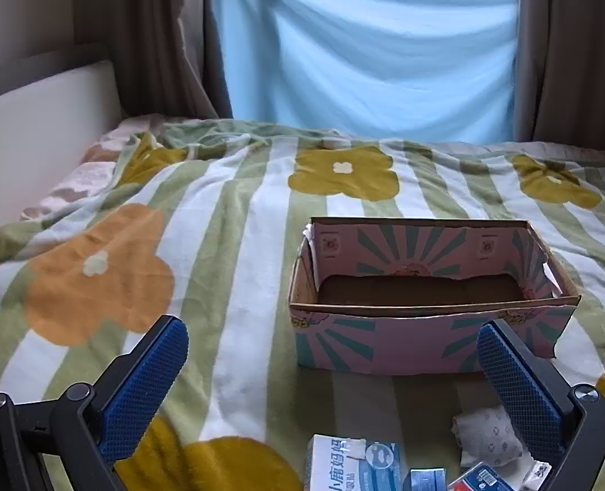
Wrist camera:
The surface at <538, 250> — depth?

0.372 m

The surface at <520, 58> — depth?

0.843 m

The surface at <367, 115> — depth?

1.152 m

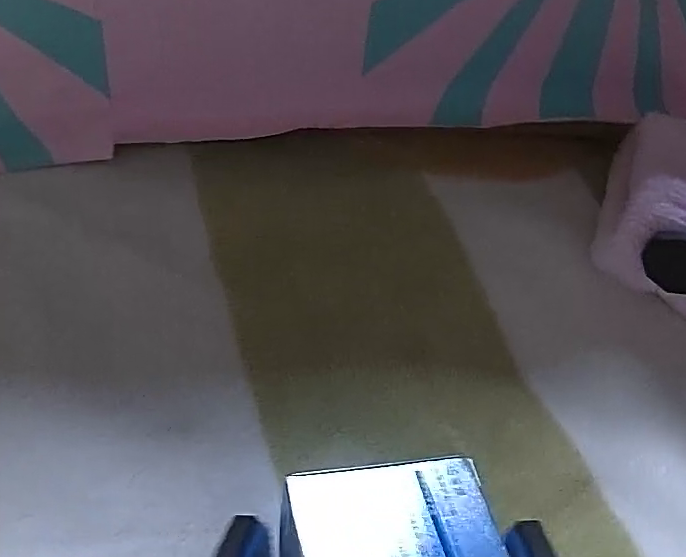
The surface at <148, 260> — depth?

0.162 m

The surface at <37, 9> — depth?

0.146 m

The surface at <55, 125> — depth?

0.173 m

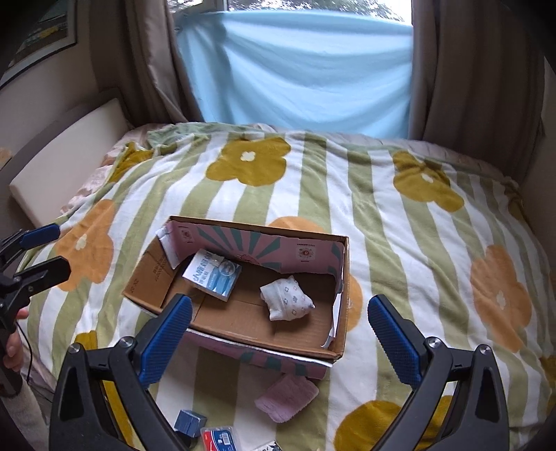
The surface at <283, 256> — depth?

0.338 m

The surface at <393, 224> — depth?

0.440 m

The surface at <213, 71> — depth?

0.786 m

